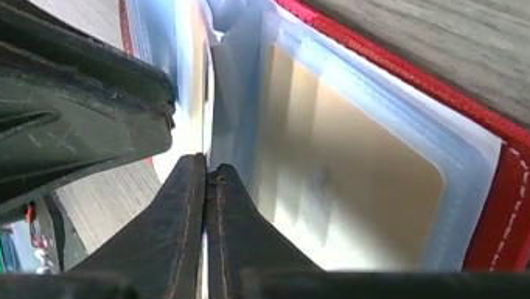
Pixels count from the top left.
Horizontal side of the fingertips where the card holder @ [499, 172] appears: right
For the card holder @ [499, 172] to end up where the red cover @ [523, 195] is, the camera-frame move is 0.003m right, 0.003m down and 0.003m back.
